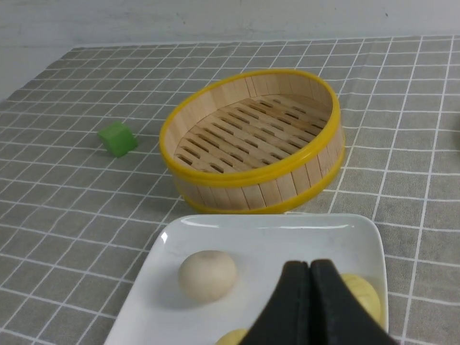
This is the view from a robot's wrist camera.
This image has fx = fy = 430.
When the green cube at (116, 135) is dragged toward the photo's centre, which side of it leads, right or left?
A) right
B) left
A)
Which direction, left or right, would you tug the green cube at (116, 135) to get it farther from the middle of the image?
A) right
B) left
B)
